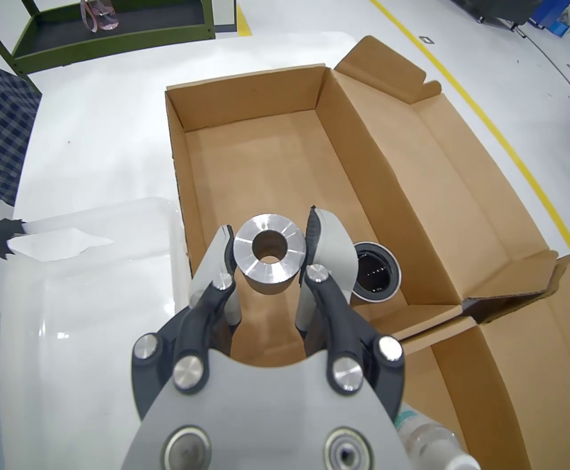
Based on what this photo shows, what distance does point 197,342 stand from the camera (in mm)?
65

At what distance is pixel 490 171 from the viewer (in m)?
0.317

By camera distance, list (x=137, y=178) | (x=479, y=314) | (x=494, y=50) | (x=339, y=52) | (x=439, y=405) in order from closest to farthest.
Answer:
1. (x=479, y=314)
2. (x=439, y=405)
3. (x=137, y=178)
4. (x=339, y=52)
5. (x=494, y=50)

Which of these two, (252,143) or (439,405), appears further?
(252,143)

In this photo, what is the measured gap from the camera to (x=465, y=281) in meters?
0.183

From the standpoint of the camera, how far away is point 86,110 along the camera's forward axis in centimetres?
31.7

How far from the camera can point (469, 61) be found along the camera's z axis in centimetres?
167.1

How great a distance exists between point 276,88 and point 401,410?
0.364m

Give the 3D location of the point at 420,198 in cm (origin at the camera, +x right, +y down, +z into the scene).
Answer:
(14.7, -2.8, 21.5)

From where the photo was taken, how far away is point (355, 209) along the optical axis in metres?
0.272

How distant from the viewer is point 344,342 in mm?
65

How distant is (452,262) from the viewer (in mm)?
189

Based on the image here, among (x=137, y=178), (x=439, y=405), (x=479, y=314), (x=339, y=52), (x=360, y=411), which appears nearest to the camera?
(x=360, y=411)

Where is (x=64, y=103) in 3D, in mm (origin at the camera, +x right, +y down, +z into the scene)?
(-353, -202, 322)

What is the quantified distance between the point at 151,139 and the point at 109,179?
0.261 ft

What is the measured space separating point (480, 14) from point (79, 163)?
13.293ft

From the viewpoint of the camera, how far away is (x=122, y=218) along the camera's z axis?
16.6 centimetres

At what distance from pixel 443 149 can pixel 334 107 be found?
21.3cm

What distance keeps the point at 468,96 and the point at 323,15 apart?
1346mm

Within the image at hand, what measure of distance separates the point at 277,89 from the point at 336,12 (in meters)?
2.289

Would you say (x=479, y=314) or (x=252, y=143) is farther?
(x=252, y=143)

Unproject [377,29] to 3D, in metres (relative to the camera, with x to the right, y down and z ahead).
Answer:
(0.841, -1.674, 1.688)

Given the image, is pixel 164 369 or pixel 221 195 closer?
pixel 164 369
